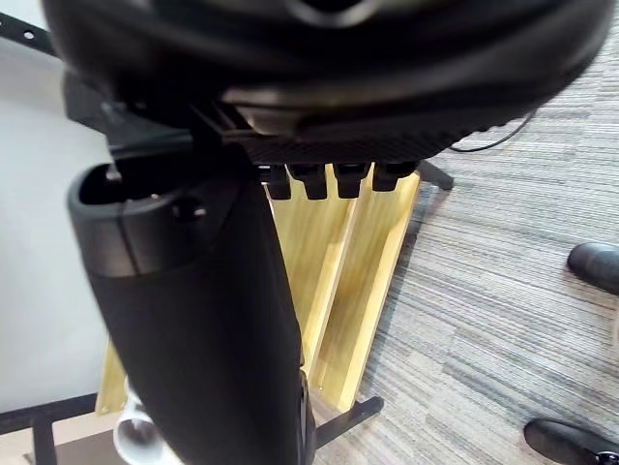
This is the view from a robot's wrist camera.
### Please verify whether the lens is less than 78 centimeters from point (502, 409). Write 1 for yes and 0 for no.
1

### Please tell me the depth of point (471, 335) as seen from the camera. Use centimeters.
58.3 centimeters

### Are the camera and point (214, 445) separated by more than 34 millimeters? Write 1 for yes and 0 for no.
1

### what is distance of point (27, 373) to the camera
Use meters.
0.402 meters

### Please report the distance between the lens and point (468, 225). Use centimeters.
60.5 centimeters

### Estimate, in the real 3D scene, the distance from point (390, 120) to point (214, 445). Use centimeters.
7.2 centimeters

